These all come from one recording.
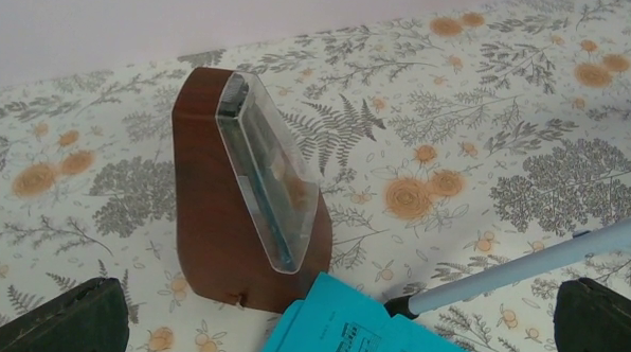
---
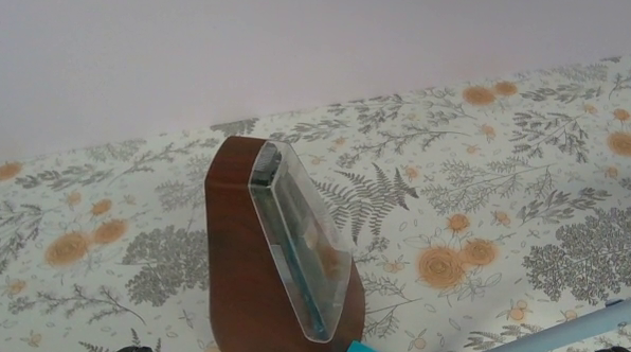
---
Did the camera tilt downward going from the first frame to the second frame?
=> no
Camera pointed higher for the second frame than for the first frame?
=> yes
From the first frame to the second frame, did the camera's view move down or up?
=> up
